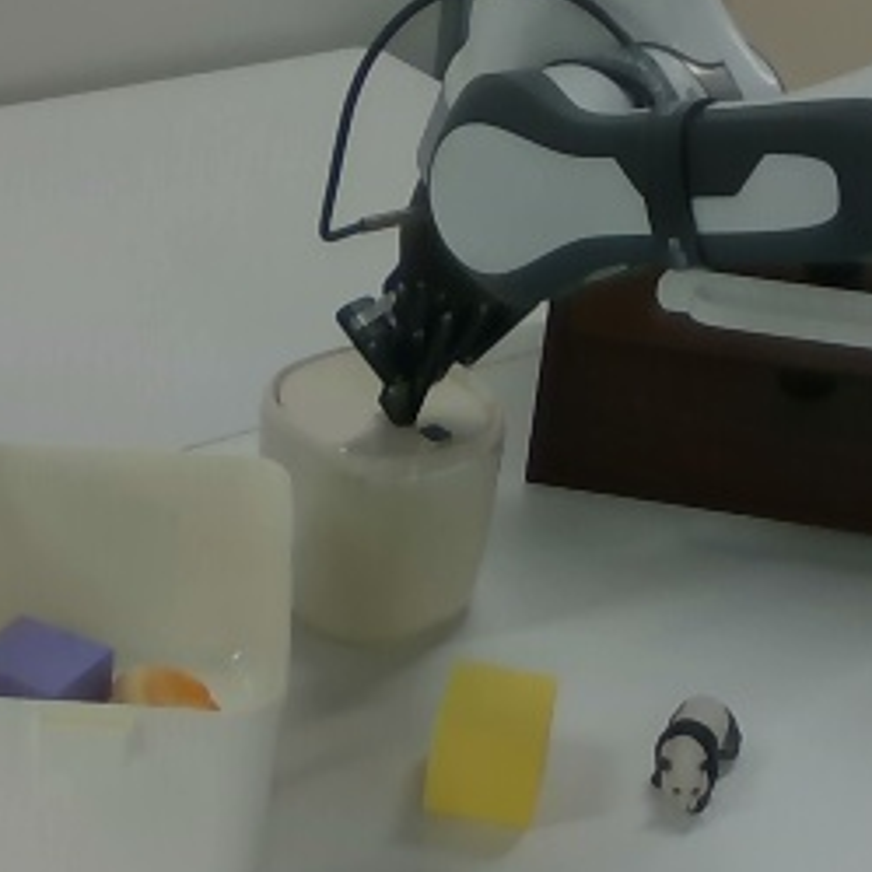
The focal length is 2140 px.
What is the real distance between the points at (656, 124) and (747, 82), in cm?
12.7
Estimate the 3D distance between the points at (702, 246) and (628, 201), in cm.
3.7
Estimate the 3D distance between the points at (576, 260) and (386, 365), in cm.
27.8
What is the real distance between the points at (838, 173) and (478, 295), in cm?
33.9
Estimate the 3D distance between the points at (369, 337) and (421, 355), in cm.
4.6
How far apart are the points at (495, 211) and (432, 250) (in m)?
0.20
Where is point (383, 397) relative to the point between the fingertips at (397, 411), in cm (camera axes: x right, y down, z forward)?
-0.8, -0.7, -1.5
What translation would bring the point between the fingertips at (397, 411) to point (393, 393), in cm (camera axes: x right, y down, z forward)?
-0.2, -0.8, -2.8
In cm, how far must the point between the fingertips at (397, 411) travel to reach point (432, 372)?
4.5
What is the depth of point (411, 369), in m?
1.18
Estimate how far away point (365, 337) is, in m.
1.13
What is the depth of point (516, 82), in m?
0.91
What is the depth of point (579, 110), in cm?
88.9
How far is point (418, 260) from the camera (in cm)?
110.8
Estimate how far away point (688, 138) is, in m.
0.84
